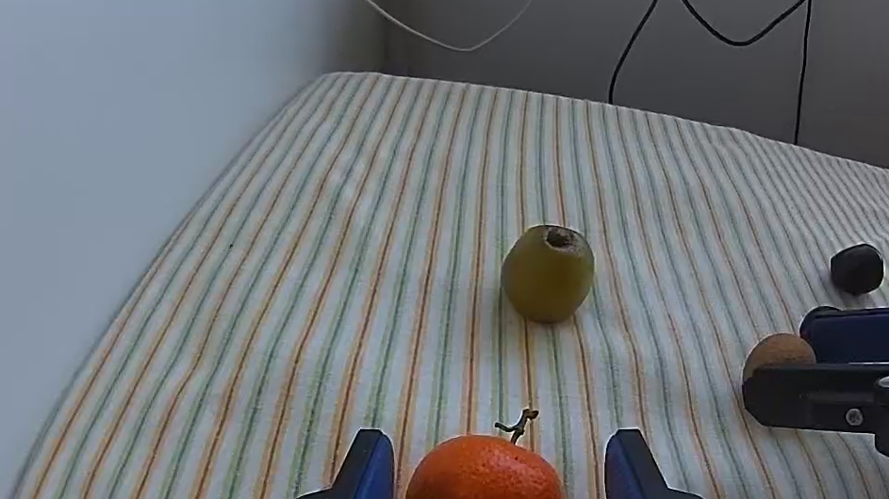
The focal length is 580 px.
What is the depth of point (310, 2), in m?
0.315
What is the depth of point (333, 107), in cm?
30.5
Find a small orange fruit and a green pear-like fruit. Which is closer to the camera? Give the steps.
Small orange fruit: at (482, 495), depth ≈ 11.5 cm
Green pear-like fruit: at (550, 266), depth ≈ 19.3 cm
Comparison: 11.5 < 19.3
Answer: small orange fruit
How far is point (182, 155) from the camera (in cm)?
21.6
